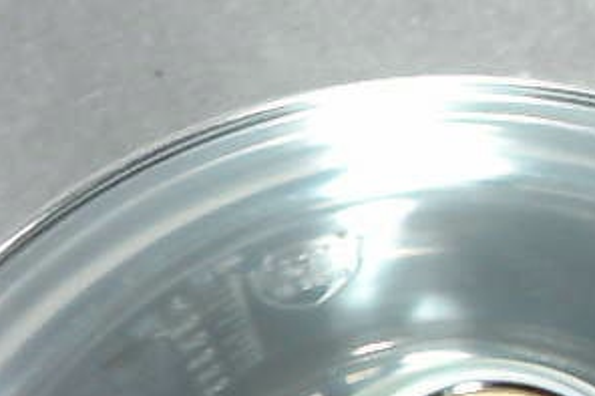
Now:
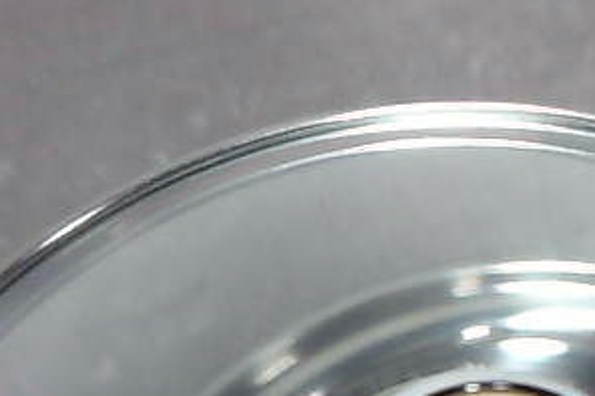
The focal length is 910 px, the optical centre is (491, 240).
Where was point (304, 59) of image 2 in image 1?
out of view
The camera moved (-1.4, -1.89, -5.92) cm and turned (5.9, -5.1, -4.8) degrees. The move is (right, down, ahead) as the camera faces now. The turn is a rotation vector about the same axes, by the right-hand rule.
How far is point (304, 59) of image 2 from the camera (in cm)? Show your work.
Same point in image 1: out of view, so can't triangulate
Estimated depth ≈ 51.8 cm
